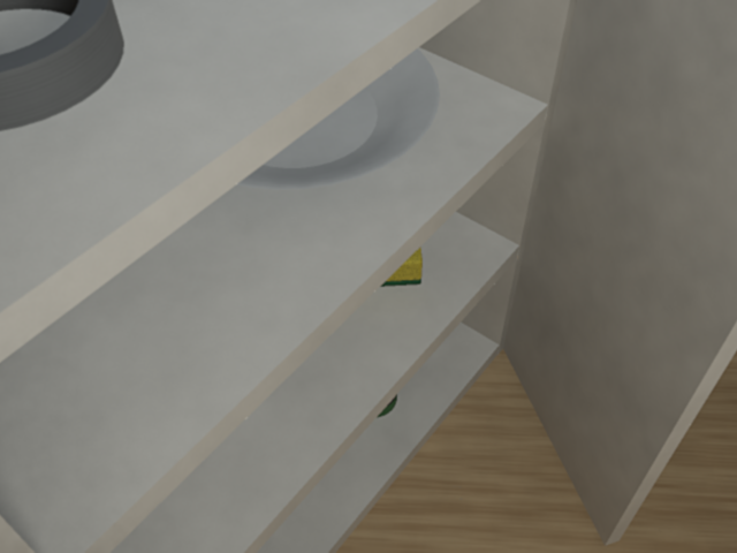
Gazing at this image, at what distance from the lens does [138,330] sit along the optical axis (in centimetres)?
42.1

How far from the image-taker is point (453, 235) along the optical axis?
26.32 inches

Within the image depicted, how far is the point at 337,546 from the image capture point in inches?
25.85

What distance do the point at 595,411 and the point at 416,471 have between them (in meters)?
0.184

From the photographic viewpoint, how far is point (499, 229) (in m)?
0.665

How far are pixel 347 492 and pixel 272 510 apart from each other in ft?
0.574

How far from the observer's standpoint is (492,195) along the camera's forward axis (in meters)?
0.643

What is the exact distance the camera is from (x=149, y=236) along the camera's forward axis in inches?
10.92

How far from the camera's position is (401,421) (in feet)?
2.363

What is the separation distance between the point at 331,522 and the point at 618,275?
12.75 inches

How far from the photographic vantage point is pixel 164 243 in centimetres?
46.2

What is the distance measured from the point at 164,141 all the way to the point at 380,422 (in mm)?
475

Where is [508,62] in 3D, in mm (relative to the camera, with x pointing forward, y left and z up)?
(546, -100, 153)

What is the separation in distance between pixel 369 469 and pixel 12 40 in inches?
18.60

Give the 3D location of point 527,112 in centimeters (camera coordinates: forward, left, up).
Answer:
(54.1, -11.3, 11.7)

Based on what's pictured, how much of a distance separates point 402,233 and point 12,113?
234mm

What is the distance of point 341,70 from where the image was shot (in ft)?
1.057

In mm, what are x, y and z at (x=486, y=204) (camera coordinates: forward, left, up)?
(655, -101, 62)
